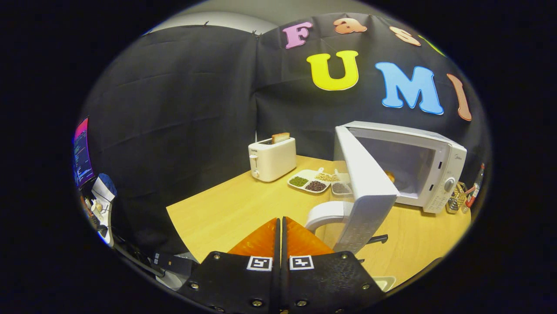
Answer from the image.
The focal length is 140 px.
Of the pair the spot at 285,91 and the wooden table at 226,209, the one farther out is the spot at 285,91.
Measured from the camera, the white toaster at 270,158 is 51.8 centimetres away.
The spot at 399,162 is at a depth of 41.0 centimetres.
Seen from the camera, the spot at 228,181 lies at a depth of 57.7 centimetres.
Between the spot at 298,207 and the spot at 246,240, the one that comes first in depth is the spot at 246,240.
